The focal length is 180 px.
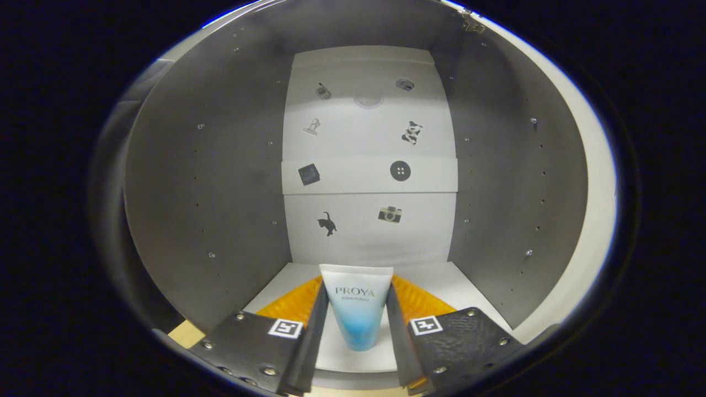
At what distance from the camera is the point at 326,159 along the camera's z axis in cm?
33.6

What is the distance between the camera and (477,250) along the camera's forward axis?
22.9cm

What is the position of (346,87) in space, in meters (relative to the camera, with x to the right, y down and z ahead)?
(-0.024, -0.296, 0.315)

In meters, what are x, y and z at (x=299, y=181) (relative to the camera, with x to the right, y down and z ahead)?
(-0.115, -0.055, 0.344)

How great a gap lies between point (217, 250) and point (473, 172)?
1.273ft

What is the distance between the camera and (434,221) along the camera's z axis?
334mm

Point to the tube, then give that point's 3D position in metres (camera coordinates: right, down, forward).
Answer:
(356,308), at (0.000, 0.091, 0.118)

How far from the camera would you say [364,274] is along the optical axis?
0.120 m

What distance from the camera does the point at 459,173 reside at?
305 millimetres

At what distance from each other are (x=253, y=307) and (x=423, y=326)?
236 millimetres

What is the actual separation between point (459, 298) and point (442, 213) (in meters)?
0.191

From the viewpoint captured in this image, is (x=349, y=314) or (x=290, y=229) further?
(x=290, y=229)

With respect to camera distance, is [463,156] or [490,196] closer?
[490,196]

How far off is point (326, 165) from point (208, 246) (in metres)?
0.261

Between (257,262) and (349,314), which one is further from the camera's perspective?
(257,262)

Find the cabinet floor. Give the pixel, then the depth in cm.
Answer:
(458,288), 22.4 cm

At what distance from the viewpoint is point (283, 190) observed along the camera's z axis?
1.139ft

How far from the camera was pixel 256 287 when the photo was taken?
223mm

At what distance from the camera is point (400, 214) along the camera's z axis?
33.9cm
